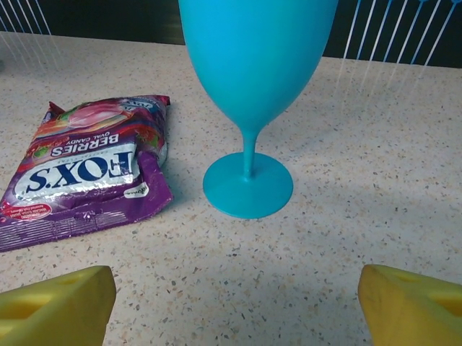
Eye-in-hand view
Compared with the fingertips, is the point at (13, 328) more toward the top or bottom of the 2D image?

bottom

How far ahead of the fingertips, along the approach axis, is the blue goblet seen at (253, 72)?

0.074 m

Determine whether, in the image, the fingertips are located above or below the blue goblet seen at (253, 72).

below

